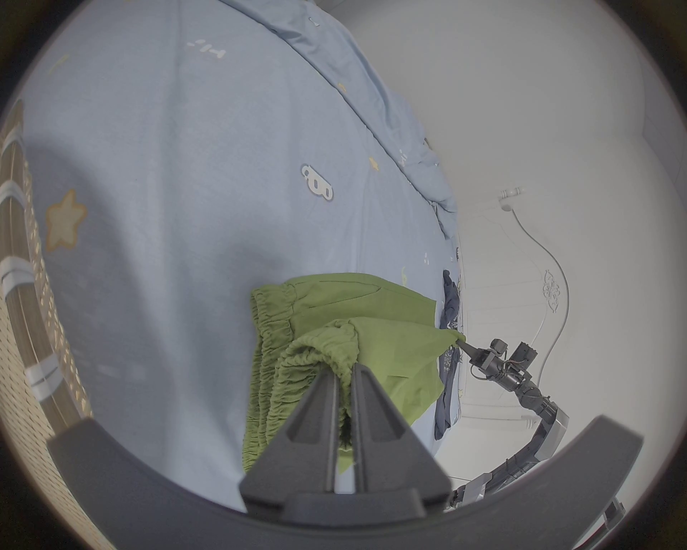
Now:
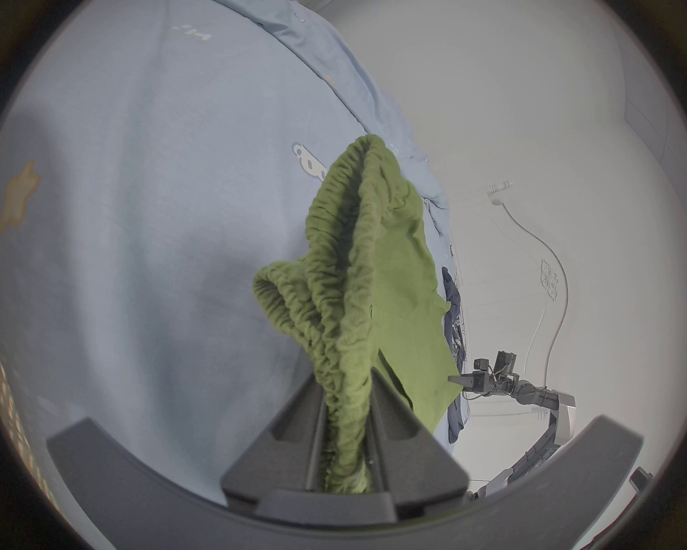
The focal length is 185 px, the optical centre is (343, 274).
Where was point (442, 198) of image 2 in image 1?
[450, 201]
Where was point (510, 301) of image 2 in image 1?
[510, 308]
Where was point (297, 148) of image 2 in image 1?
[305, 169]
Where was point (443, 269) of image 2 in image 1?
[445, 272]
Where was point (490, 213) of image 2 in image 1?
[499, 219]
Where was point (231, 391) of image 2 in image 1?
[247, 368]
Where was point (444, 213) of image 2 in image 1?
[451, 217]
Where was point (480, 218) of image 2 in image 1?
[488, 223]
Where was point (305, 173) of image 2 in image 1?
[310, 193]
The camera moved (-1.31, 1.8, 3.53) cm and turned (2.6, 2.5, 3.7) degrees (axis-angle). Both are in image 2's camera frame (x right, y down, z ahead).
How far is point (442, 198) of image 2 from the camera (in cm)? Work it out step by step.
Match in image 1: (450, 201)
Lens distortion: too large to triangulate
Depth: about 74.2 cm
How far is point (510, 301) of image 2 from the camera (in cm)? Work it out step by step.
Match in image 1: (510, 308)
Lens distortion: too large to triangulate
Depth: about 78.3 cm
